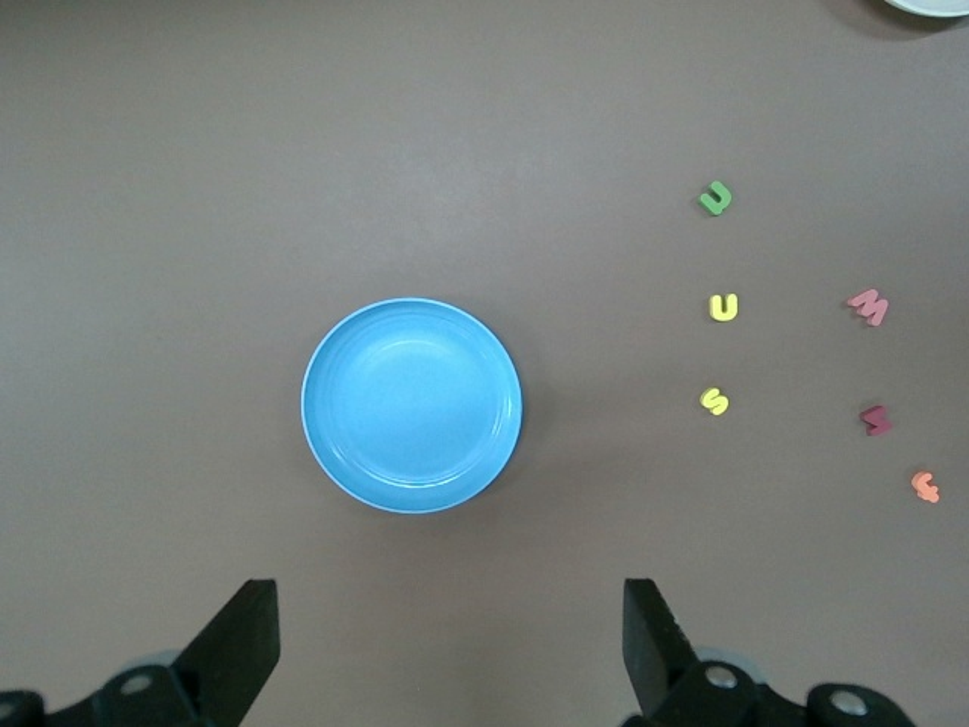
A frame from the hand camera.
<question>Sideways and up-down adjustment to point the claw at the blue plate at (412, 390)? (in inches)</question>
<answer>left by 2.4in and up by 0.4in</answer>
<question>Determine the axial distance between the fingertips and the blue plate at (412, 390). (in inches)</question>
<answer>about 15.0in</answer>
